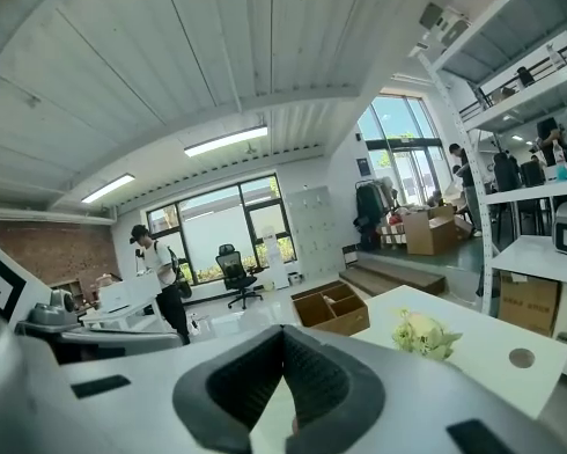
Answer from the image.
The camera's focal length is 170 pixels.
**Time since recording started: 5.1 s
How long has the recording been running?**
5.1 s

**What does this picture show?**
It shows a bright workshop or office seen from a gripper, with a white table in front, people standing in the room and large windows behind.

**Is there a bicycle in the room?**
No, none is visible.

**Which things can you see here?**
A pale flower, a white table, an open brown box, an office chair, cardboard boxes, shelves, hanging clothes, people, windows and ceiling lights.

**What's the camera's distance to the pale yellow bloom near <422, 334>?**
Around 0.23 metres.

